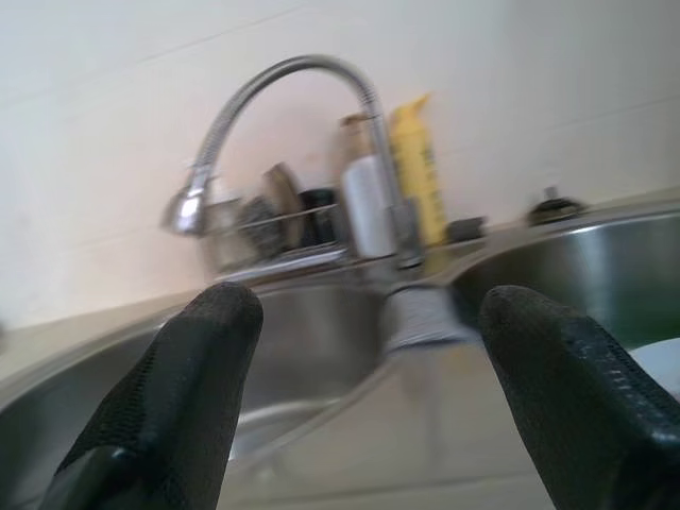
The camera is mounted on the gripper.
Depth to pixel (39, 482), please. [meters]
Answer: 0.394 m.
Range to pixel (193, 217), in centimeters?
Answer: 39.4 cm.
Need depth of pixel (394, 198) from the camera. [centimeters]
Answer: 50.4 cm.
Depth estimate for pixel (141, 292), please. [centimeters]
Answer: 69.6 cm.
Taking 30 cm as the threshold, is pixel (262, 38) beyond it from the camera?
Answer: Yes.
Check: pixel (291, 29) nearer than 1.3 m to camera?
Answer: Yes.
